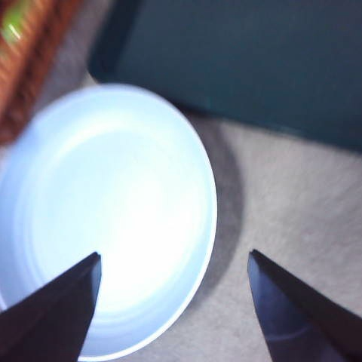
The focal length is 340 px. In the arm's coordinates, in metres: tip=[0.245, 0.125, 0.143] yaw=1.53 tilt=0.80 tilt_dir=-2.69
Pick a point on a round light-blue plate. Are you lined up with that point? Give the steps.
Round light-blue plate: at (40, 196)
Going straight down, the gripper lands at: (248, 275)
Error right in the picture ≈ -0.181 m
Error up in the picture ≈ 0.068 m
Picture right, in the arm's axes = (cos(yaw), sin(yaw)) = (cos(1.53), sin(1.53)) = (0.041, 0.999)
Picture up, in the arm's axes = (-sin(yaw), cos(yaw)) = (-0.999, 0.041)
Move = error right × picture right + error up × picture up = -0.181 × (0.041, 0.999) + 0.068 × (-0.999, 0.041) = (-0.075, -0.178) m
Target = tip + move = (0.245, 0.125) + (-0.075, -0.178) = (0.170, -0.053) m
Distance to move = √((-0.075)² + (-0.178)²) = 0.193 m
Lined up (within 0.02 m)? 0.193 ≥ 0.02, so no
